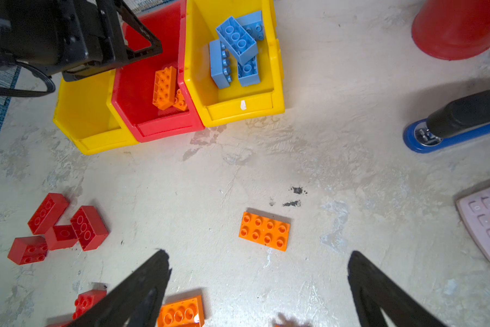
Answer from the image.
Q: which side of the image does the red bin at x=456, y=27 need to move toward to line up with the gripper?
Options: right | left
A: left
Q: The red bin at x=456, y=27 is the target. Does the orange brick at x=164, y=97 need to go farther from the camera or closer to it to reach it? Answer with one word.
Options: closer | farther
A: closer
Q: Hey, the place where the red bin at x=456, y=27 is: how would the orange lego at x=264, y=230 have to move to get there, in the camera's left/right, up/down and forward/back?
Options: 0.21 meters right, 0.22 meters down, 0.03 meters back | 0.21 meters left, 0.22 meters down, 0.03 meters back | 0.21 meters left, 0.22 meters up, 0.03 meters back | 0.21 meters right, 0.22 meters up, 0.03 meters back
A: 0.21 meters right, 0.22 meters up, 0.03 meters back
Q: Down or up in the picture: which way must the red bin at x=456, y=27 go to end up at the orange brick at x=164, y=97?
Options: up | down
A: down
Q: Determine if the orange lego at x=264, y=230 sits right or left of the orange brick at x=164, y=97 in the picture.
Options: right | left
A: right
